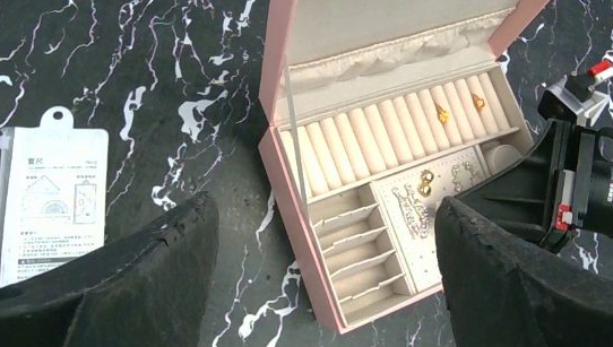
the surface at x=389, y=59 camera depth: 387 mm.
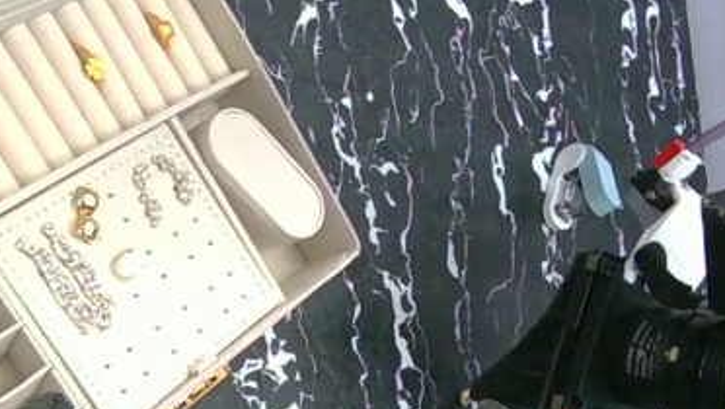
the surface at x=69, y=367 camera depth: 314 mm.
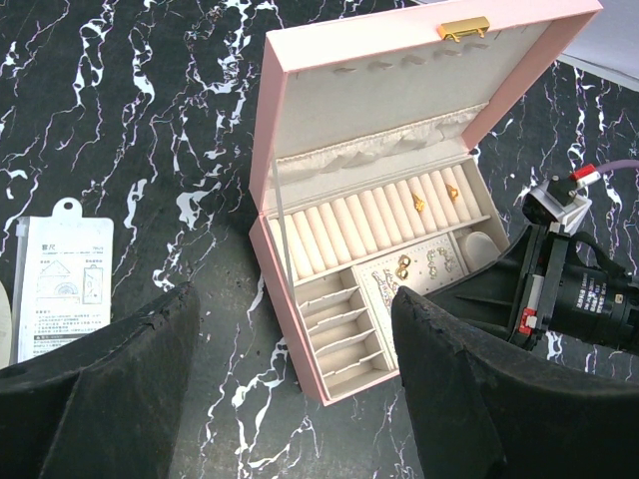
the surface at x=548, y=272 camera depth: 334 mm.
